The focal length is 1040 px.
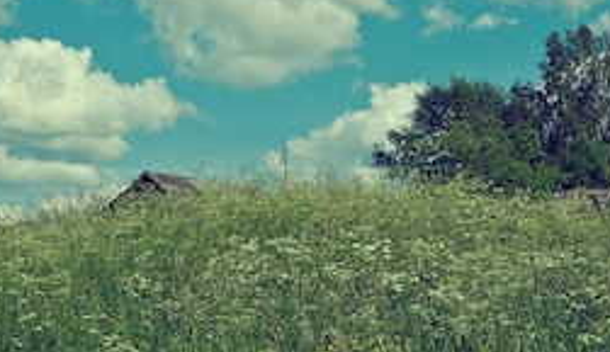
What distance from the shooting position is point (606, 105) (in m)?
65.9

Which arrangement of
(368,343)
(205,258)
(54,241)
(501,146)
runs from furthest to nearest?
1. (501,146)
2. (54,241)
3. (205,258)
4. (368,343)

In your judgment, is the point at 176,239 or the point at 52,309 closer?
the point at 52,309

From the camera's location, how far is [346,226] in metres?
15.5

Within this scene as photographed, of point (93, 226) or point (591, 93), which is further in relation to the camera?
point (591, 93)

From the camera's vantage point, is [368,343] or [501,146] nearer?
[368,343]

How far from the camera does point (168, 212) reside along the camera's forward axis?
59.0 ft

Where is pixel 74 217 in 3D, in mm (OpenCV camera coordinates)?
(-4289, 770, 19719)

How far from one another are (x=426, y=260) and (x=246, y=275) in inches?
82.5

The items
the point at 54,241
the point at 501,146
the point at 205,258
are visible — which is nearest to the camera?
the point at 205,258

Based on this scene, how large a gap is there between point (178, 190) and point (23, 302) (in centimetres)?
931

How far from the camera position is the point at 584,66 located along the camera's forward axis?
67346mm

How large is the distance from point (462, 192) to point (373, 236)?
5.95 metres

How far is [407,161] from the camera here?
70.8 meters

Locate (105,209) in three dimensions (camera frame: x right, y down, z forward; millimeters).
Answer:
(-3829, 656, 20369)

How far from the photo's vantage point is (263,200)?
17775 millimetres

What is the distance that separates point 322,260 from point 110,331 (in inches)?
106

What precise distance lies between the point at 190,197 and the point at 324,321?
952cm

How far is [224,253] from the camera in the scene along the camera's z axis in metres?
13.6

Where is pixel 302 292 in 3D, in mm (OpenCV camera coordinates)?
(-19, 1216, 10911)

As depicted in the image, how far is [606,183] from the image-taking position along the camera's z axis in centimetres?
6044

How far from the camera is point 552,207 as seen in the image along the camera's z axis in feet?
61.2

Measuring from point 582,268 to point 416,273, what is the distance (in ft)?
6.02
